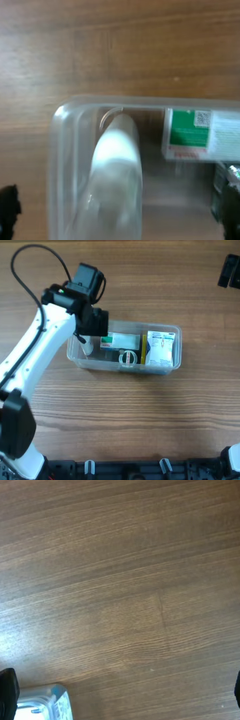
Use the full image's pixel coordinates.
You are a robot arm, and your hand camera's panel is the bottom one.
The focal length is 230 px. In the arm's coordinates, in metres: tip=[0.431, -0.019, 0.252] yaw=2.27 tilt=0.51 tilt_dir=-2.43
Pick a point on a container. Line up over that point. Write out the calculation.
Container: at (47, 706)
Where the gripper would land: (135, 633)
Error right in the picture ~ -0.108 m
Error up in the picture ~ -0.086 m
Picture right, in the arm's axes = (cos(yaw), sin(yaw)) = (cos(2.27), sin(2.27)) = (-0.644, 0.765)
Picture up, in the arm's axes = (-sin(yaw), cos(yaw)) = (-0.765, -0.644)
Move = error right * picture right + error up * picture up = -0.108 * (-0.644, 0.765) + (-0.086) * (-0.765, -0.644) = (0.135, -0.027) m
New position = tip + move = (0.431, -0.019) + (0.135, -0.027) = (0.566, -0.046) m
Distance to move = sqrt(0.135**2 + (-0.027)**2) = 0.138 m
Lined up already (within 0.02 m)? 0.138 >= 0.02, so no
